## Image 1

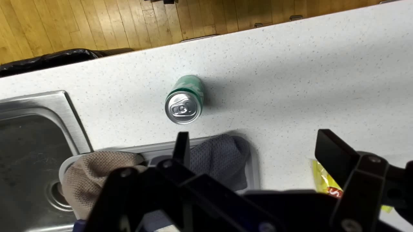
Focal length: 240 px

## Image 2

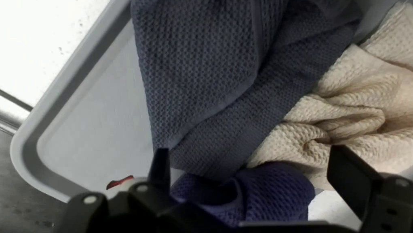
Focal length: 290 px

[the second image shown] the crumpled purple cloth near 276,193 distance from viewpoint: 25 centimetres
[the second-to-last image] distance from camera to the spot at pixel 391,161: 49 centimetres
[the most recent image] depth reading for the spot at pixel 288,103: 26 centimetres
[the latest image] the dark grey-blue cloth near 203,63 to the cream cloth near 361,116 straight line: 16 centimetres
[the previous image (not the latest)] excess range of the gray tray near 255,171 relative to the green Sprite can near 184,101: 15 centimetres
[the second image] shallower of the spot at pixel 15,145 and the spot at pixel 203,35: the spot at pixel 203,35
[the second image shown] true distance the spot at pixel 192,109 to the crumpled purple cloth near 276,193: 11 centimetres
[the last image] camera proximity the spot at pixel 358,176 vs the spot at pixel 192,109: the spot at pixel 358,176
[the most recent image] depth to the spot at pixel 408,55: 25 centimetres
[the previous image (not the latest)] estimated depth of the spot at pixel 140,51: 42 centimetres
